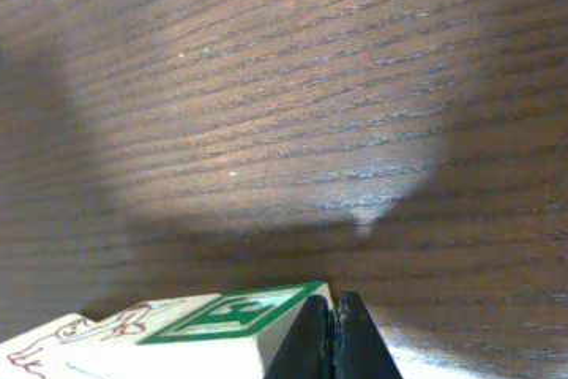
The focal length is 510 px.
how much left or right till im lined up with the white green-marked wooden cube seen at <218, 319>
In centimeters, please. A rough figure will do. left by 2
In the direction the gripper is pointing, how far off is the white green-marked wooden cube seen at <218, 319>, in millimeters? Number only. 6
